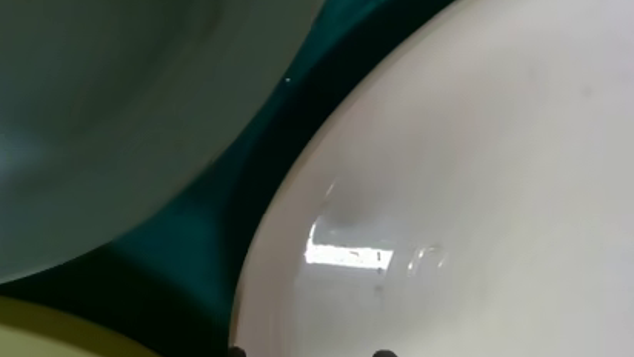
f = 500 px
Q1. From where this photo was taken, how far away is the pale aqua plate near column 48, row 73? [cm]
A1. About 9.6 cm.

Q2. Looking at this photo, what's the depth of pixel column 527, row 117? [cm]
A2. 10.6 cm or so.

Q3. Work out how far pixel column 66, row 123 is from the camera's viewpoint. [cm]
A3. I'd estimate 10.0 cm.

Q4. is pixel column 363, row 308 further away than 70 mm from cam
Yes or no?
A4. yes

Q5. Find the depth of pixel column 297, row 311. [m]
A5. Its depth is about 0.118 m.

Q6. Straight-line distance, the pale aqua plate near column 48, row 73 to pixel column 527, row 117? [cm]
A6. About 9.7 cm.

